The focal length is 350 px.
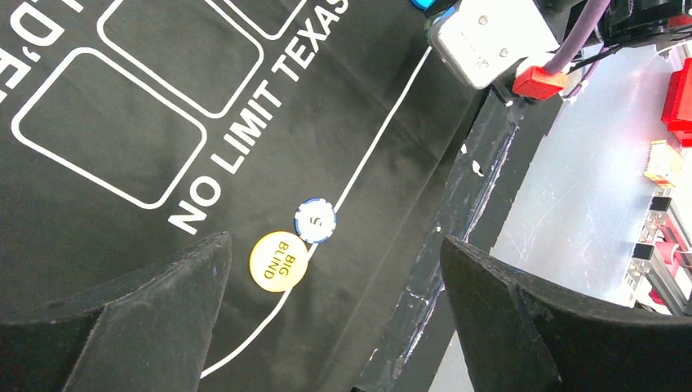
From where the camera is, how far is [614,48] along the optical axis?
40.7cm

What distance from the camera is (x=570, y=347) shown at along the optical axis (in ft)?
0.22

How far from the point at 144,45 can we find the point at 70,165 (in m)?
0.09

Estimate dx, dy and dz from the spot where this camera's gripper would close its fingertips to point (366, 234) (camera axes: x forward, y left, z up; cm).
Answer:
(19.3, -2.9, -1.6)

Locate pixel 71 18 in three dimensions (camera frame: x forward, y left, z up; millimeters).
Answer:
(215, 165, 112)

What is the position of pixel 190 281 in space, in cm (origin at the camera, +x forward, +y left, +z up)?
(11.0, 4.7, -2.6)

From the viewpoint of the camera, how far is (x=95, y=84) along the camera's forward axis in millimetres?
224

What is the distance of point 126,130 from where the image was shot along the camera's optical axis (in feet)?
0.77

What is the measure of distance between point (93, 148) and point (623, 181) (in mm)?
768

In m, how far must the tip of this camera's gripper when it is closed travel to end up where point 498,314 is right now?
0.07

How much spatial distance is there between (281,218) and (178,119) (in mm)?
108

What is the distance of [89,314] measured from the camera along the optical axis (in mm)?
67

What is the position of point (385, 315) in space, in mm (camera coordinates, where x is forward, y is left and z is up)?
(364, -48, -120)

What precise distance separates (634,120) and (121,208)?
30.96 inches

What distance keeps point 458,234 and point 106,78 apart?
14.30 inches

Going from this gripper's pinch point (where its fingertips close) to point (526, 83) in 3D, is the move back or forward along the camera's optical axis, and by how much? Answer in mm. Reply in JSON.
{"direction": "forward", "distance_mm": 23}

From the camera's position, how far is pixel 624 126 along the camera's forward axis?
60.4cm

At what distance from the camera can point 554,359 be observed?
0.233ft

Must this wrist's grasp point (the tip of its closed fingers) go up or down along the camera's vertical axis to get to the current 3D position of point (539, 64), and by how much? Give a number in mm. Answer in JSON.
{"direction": "up", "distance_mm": 84}

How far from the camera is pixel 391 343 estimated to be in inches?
14.63

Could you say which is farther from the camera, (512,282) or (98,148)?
(98,148)

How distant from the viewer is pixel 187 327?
0.354ft

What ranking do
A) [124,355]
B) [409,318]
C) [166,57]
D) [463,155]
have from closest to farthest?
1. [124,355]
2. [166,57]
3. [409,318]
4. [463,155]

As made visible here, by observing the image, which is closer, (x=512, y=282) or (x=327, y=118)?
(x=512, y=282)

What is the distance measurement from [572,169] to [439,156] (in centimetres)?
28.3

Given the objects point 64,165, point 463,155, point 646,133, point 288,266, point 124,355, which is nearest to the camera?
point 124,355
